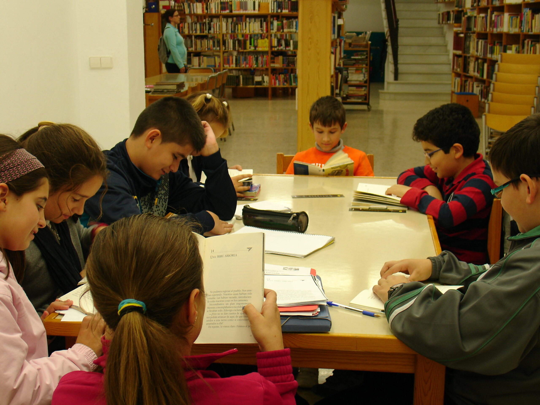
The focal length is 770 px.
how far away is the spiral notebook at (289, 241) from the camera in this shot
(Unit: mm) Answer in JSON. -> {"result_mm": 2217}
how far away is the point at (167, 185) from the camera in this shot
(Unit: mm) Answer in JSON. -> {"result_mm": 2579}
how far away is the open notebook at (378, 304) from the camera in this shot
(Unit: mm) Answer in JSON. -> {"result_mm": 1819}
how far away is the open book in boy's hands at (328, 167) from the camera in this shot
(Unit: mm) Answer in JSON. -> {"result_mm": 3113}
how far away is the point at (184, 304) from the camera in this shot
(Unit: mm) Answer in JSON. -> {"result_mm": 1461}
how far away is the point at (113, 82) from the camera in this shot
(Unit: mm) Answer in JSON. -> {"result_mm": 4022}
